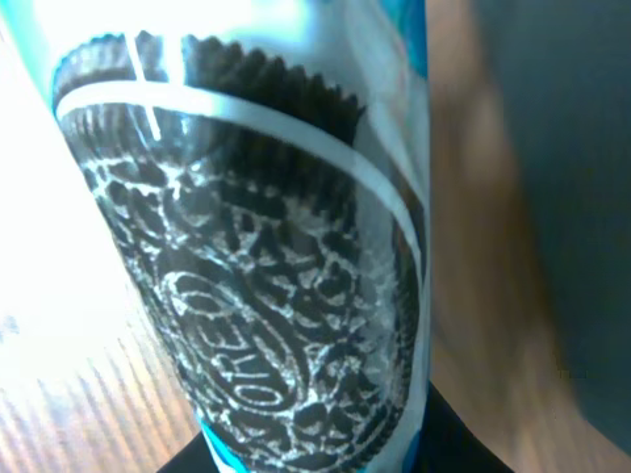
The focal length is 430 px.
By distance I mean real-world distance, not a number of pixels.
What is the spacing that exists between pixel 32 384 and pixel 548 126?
209mm

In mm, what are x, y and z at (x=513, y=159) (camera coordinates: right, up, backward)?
(79, 31, -166)

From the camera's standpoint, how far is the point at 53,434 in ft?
0.558

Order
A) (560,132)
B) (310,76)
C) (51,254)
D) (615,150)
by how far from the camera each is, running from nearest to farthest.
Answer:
1. (310,76)
2. (615,150)
3. (560,132)
4. (51,254)

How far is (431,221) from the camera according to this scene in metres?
0.168

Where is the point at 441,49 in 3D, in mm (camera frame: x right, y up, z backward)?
(48, 71, -159)

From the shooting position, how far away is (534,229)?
17.1 cm

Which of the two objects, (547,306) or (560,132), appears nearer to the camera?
(560,132)

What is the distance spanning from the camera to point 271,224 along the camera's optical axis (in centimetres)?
4.7

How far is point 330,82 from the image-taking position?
4.5cm

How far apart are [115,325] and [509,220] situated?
161mm

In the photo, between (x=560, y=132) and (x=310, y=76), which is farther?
(x=560, y=132)

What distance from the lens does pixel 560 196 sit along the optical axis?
0.462 ft

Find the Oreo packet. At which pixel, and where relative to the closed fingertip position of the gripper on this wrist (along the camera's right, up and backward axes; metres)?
(255, 302), offset (-0.010, 0.027, 0.046)

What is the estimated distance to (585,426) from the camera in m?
0.186

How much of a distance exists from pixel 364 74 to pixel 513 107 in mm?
133

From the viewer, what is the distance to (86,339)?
16.5 cm

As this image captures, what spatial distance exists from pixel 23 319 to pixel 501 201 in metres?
0.190
